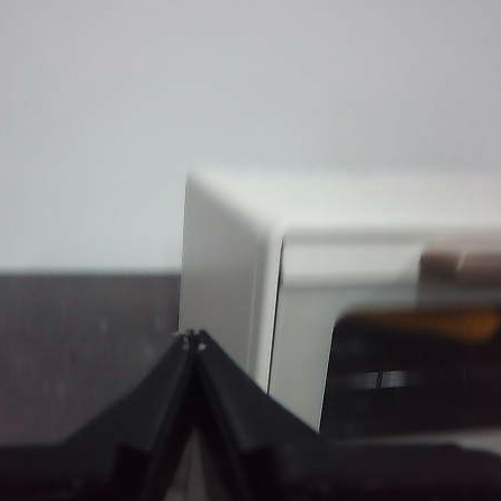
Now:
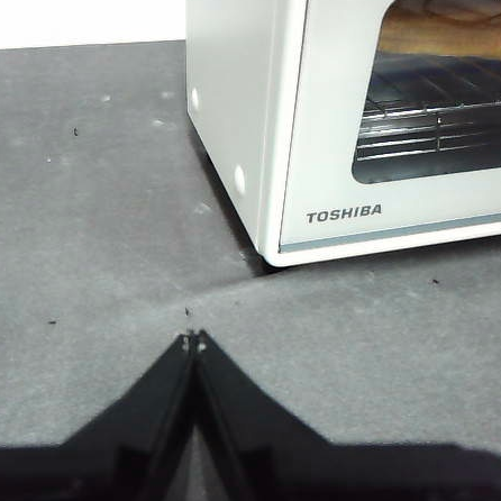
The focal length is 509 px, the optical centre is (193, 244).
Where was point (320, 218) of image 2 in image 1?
hidden
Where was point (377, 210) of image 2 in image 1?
hidden
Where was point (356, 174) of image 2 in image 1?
hidden
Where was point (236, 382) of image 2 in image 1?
on the gripper
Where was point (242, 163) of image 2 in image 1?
hidden
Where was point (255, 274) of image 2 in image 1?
out of view
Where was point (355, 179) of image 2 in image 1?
hidden
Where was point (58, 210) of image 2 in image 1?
hidden
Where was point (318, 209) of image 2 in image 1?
hidden
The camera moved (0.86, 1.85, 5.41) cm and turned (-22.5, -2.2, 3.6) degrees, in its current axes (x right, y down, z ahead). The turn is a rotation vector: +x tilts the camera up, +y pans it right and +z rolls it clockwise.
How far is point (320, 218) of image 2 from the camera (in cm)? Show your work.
Same point in image 1: hidden, so can't triangulate
Estimated depth: about 26.0 cm
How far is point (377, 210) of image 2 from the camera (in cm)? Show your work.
Same point in image 1: hidden, so can't triangulate
Estimated depth: about 26.5 cm
